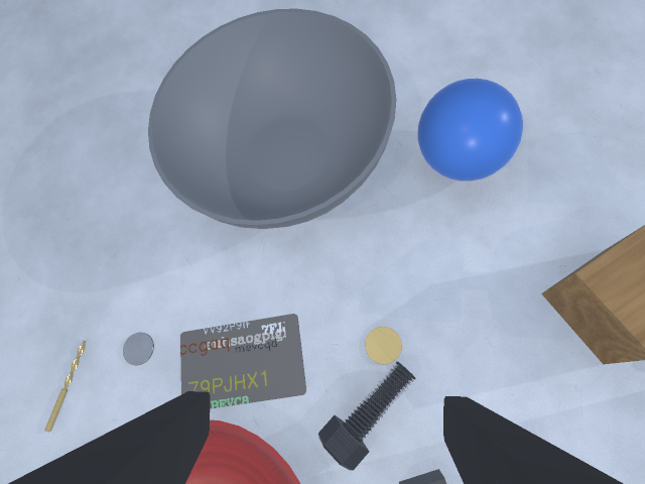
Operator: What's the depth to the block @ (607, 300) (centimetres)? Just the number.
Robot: 21.8
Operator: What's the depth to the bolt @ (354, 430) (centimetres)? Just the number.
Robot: 24.7
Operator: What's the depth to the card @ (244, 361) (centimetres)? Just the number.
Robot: 28.7
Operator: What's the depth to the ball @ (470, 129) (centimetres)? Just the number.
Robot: 25.2
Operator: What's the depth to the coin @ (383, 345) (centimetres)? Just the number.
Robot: 27.6
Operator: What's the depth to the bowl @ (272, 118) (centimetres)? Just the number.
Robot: 34.4
